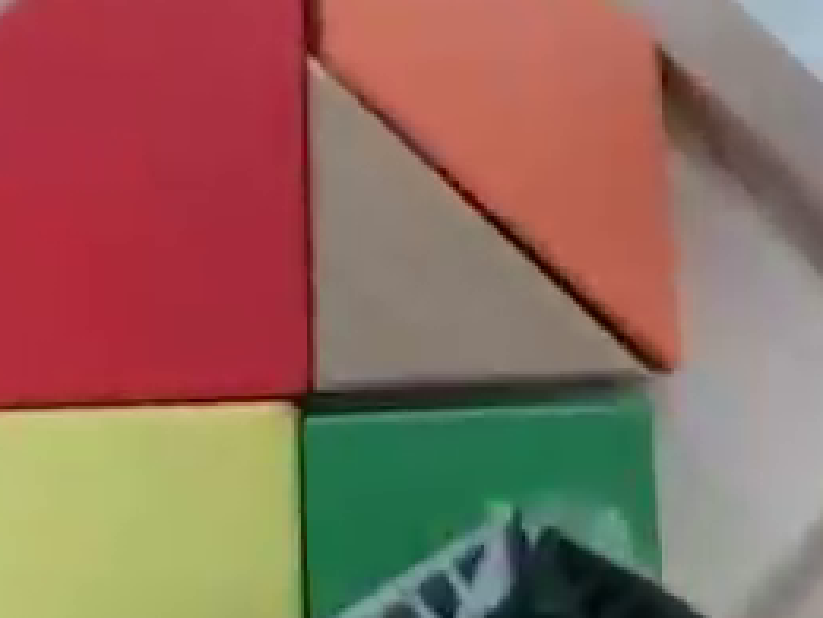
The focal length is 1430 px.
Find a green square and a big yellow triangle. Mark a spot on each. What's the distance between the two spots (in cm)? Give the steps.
Green square: at (457, 473), depth ≈ 14.2 cm
Big yellow triangle: at (14, 572), depth ≈ 13.8 cm
Offset across the image ≈ 4.3 cm
Depth offset = 14.2 - 13.8 = 0.4 cm
Straight-line distance = √(offset across the image² + depth offset²) = √(4.3² + 0.4²) = 4.3 cm
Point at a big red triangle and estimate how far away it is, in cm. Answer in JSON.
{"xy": [77, 179], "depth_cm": 14.1}
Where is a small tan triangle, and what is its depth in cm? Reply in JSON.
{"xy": [403, 267], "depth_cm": 14.4}
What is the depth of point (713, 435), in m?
0.152
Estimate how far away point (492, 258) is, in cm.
14.5
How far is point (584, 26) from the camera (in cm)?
14.8
